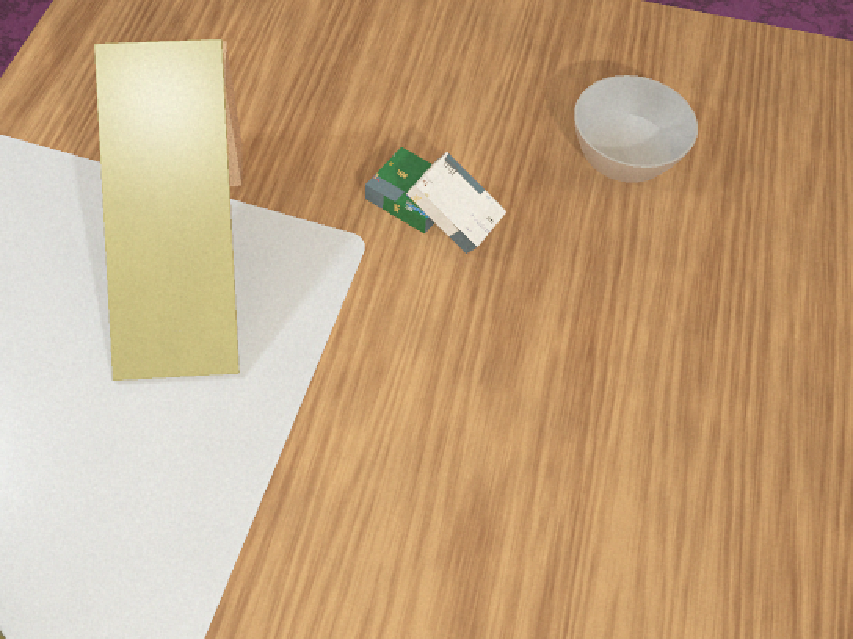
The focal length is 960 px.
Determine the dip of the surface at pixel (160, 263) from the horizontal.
34 degrees
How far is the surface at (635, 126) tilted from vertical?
90 degrees
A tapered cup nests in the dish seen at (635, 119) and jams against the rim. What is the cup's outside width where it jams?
102 mm
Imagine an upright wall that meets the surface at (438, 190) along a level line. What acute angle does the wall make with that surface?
63 degrees
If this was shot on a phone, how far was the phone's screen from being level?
31 degrees
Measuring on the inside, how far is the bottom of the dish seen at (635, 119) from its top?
34 mm
